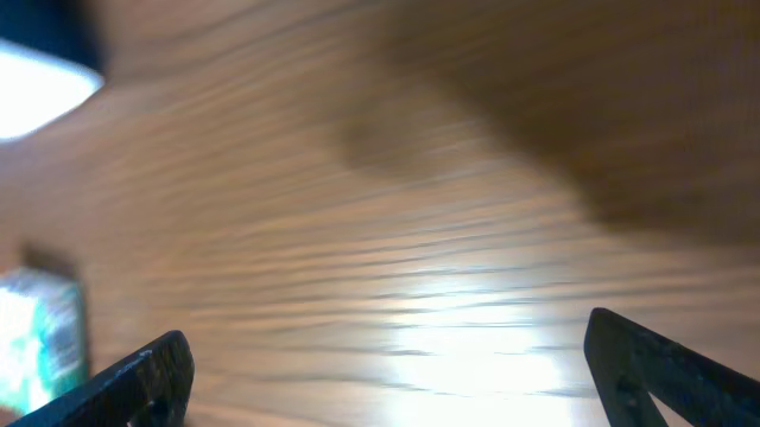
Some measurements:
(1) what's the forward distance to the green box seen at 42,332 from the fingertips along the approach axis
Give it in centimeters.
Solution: 8.4 cm
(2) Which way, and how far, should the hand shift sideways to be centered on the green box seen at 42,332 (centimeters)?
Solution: 17.8 cm left
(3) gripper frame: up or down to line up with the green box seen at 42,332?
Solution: down
